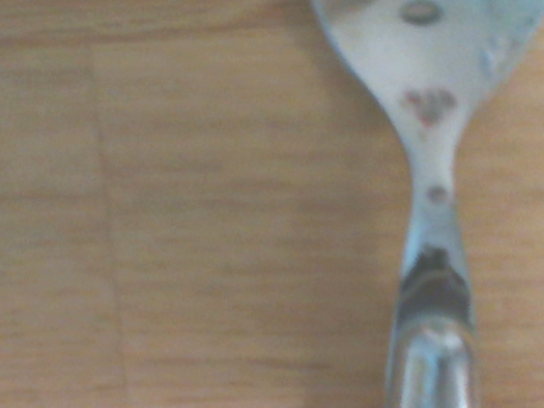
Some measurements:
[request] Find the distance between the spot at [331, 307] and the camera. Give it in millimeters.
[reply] 151 millimeters
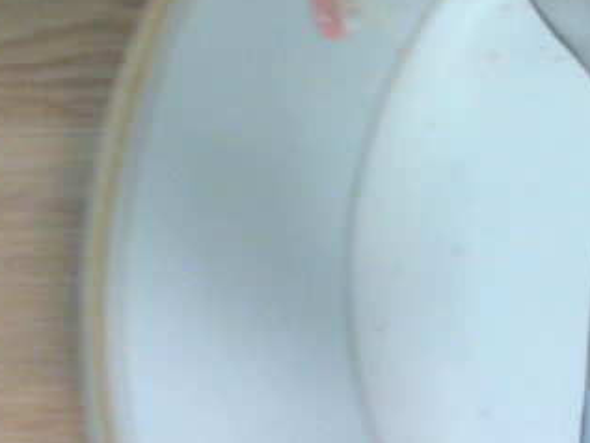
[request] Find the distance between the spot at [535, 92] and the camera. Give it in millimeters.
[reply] 219 millimeters
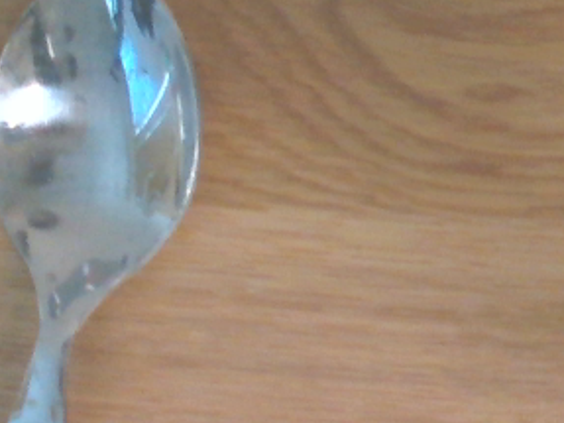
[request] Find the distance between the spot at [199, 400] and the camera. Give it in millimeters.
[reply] 205 millimeters
